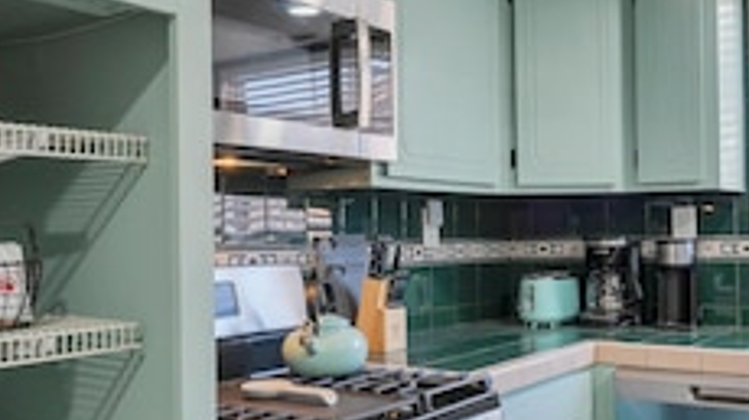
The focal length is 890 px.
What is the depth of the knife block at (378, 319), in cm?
239.5
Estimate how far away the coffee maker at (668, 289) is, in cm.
294.3
